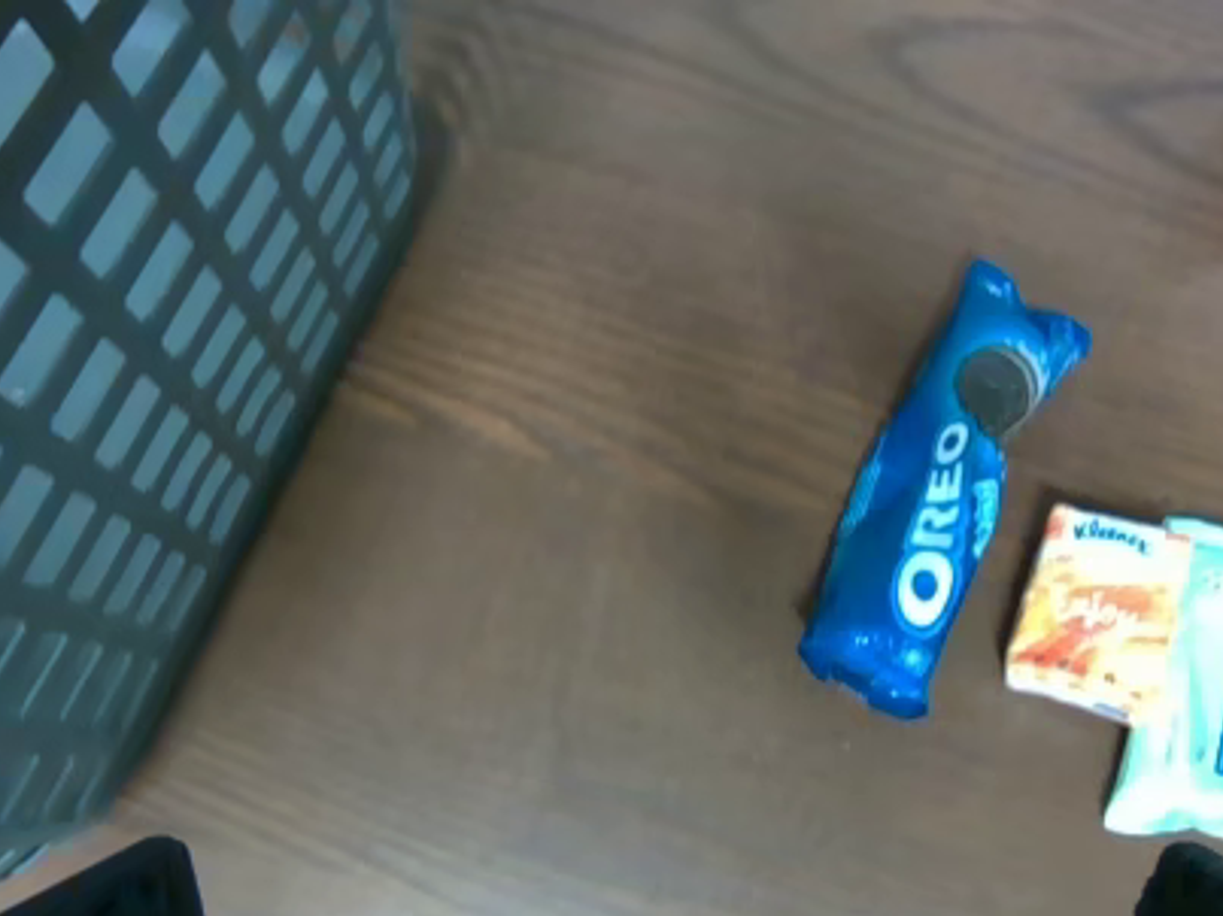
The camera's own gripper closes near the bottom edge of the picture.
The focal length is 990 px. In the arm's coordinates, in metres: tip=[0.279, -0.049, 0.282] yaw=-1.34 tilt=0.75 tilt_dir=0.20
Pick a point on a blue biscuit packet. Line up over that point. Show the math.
Blue biscuit packet: pixel (921, 514)
Going straight down, the gripper lands at: (631, 853)
Offset right in the picture ≈ 0.109 m
Offset up in the picture ≈ 0.127 m
Picture right, in the arm's axes = (cos(yaw), sin(yaw)) = (cos(-1.34), sin(-1.34)) = (0.229, -0.973)
Picture up, in the arm's axes = (-sin(yaw), cos(yaw)) = (0.973, 0.229)
Move = offset right × picture right + offset up × picture up = 0.109 × (0.229, -0.973) + 0.127 × (0.973, 0.229) = (0.149, -0.077) m
Target = tip + move = (0.279, -0.049) + (0.149, -0.077) = (0.428, -0.126) m
Length of the move = √(0.149² + (-0.077)²) = 0.168 m
Lined up to begin with (within 0.02 m)? 0.168 ≥ 0.02, so no
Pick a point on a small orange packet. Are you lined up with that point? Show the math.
Small orange packet: pixel (1112, 565)
Going straight down, the gripper lands at: (631, 853)
Offset right in the picture ≈ 0.178 m
Offset up in the picture ≈ 0.106 m
Picture right, in the arm's axes = (cos(yaw), sin(yaw)) = (cos(-1.34), sin(-1.34)) = (0.229, -0.973)
Picture up, in the arm's axes = (-sin(yaw), cos(yaw)) = (0.973, 0.229)
Move = offset right × picture right + offset up × picture up = 0.178 × (0.229, -0.973) + 0.106 × (0.973, 0.229) = (0.144, -0.149) m
Target = tip + move = (0.279, -0.049) + (0.144, -0.149) = (0.423, -0.198) m
Length of the move = √(0.144² + (-0.149)²) = 0.207 m
Lined up (within 0.02 m)? 0.207 ≥ 0.02, so no
